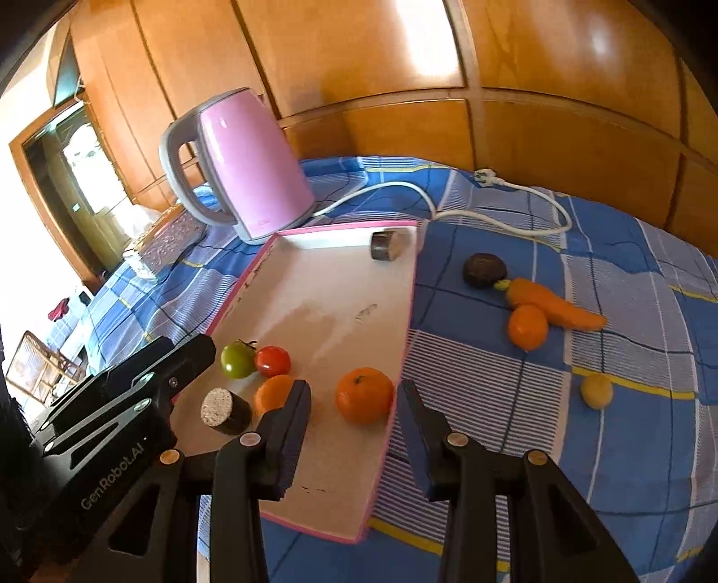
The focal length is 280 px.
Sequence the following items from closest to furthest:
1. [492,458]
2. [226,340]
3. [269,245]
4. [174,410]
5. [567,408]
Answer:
[492,458] → [567,408] → [174,410] → [226,340] → [269,245]

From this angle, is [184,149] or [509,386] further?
[184,149]

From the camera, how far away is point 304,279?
309mm

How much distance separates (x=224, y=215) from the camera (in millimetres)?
360

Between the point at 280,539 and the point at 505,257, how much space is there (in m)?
0.322

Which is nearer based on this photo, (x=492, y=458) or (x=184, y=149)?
(x=492, y=458)

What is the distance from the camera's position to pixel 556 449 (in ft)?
0.437

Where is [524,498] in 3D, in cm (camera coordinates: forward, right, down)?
(5.3, 4.8, 5.2)

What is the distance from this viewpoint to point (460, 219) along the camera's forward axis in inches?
11.76

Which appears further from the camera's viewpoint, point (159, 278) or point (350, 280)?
point (159, 278)

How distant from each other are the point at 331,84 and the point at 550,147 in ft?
1.254

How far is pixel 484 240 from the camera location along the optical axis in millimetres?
275

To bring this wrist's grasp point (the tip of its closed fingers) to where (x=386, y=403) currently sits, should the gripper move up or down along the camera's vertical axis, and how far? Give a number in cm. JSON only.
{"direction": "down", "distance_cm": 2.0}

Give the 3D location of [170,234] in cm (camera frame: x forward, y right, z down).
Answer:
(46.4, -37.8, -16.3)

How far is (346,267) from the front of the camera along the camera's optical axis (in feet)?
0.994

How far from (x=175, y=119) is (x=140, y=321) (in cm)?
62.8

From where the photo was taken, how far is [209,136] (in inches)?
10.97

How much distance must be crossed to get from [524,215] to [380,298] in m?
0.221

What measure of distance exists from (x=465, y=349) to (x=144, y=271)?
58.6 centimetres

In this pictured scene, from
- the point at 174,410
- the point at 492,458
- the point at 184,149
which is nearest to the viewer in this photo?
the point at 492,458

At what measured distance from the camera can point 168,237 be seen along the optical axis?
0.463 m

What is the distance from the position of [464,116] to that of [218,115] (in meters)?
0.360

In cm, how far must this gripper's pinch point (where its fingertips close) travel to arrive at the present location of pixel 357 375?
4.3

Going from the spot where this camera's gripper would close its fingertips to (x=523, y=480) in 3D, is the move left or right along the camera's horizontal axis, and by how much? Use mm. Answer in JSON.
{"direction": "right", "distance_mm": 49}

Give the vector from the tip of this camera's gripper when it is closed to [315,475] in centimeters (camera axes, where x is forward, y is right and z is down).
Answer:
(3.5, -2.7, 7.4)

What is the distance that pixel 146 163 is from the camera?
2.484 ft

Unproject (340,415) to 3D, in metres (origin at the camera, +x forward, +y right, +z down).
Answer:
(0.192, -0.009, 0.075)
